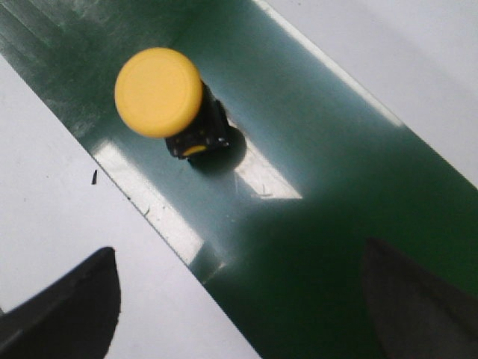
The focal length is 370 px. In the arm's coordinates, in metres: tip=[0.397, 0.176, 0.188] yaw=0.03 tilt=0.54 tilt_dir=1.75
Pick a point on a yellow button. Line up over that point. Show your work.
Yellow button: at (158, 89)
Spot straight below the gripper: (260, 254)
Gap right in the image: about -0.033 m
Gap up in the image: about 0.068 m
Image right, in the arm's axes = (cos(yaw), sin(yaw)) = (cos(0.03), sin(0.03)) = (1.000, 0.030)
Image up, in the arm's axes = (-sin(yaw), cos(yaw)) = (-0.030, 1.000)
Move = gap right * image right + gap up * image up = -0.033 * (1.000, 0.030) + 0.068 * (-0.030, 1.000) = (-0.035, 0.067) m
Goal = tip + move = (0.397, 0.176) + (-0.035, 0.067) = (0.362, 0.243) m
Length of the move = sqrt((-0.035)^2 + 0.067^2) = 0.076 m
Lined up before moving (within 0.02 m)? 0.076 >= 0.02, so no
